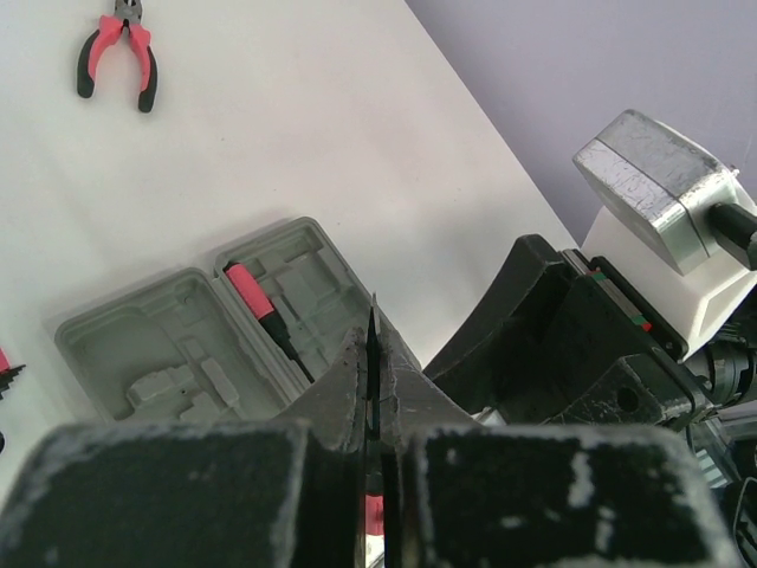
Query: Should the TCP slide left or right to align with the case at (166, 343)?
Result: left
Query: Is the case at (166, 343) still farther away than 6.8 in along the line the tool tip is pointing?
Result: no
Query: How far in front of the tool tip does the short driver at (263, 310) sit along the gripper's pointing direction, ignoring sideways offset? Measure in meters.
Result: Approximately 0.163 m.
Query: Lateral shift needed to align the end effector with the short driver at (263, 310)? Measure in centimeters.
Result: Best guess: 10.2 cm left.
